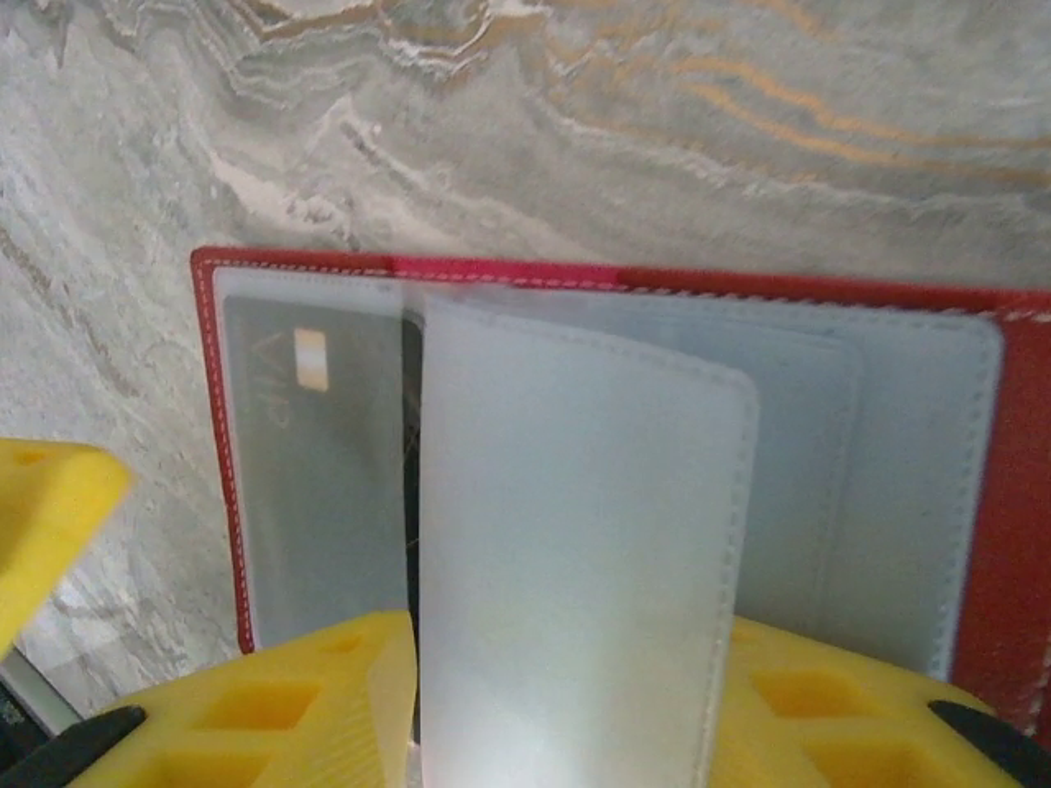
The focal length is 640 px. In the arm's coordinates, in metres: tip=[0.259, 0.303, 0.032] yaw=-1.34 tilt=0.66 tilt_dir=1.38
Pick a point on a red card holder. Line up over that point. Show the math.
Red card holder: at (1002, 664)
Spot straight below the gripper: (535, 637)
Offset right in the image ≈ 0.054 m
Offset up in the image ≈ 0.008 m, after correcting for the viewing angle (in raw pixels, the point is below the landing spot)
Image right, in the arm's axes = (cos(yaw), sin(yaw)) = (cos(-1.34), sin(-1.34)) = (0.229, -0.973)
Image up, in the arm's axes = (-sin(yaw), cos(yaw)) = (0.973, 0.229)
Move = offset right × image right + offset up × image up = 0.054 × (0.229, -0.973) + 0.008 × (0.973, 0.229) = (0.020, -0.051) m
Target = tip + move = (0.259, 0.303) + (0.020, -0.051) = (0.279, 0.252) m
Distance to move = √(0.020² + (-0.051)²) = 0.055 m
Already lined up (within 0.02 m)? 0.055 ≥ 0.02, so no
